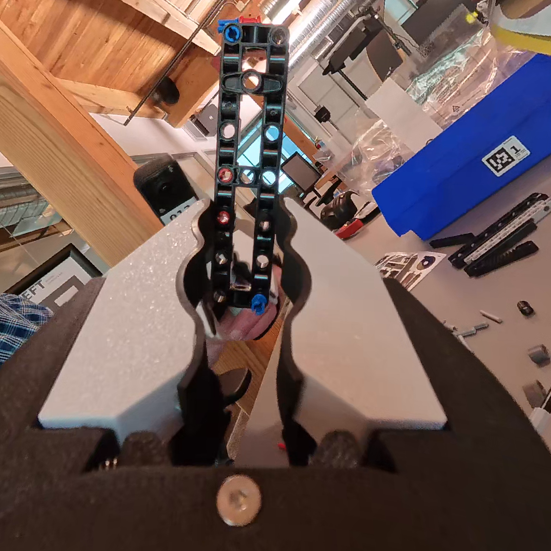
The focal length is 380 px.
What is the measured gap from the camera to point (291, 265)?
0.10 metres

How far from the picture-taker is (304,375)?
0.07 metres

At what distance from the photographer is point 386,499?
0.06 meters

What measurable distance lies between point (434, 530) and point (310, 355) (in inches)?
1.24

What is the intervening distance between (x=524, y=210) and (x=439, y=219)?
0.436 feet

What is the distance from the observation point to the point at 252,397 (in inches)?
35.14

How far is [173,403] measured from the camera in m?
0.07

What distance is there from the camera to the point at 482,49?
0.41 meters

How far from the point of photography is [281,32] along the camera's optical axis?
12.0 centimetres

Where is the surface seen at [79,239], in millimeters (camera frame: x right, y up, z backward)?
(-2024, 390, -3717)

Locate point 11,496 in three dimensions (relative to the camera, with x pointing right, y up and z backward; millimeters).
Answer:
(-37, -30, -54)

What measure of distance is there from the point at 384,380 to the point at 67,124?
1008 millimetres

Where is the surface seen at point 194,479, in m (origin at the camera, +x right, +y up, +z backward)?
(-0.011, -0.027, -0.054)

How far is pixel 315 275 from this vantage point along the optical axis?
0.10 meters

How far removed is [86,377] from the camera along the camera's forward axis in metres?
0.07
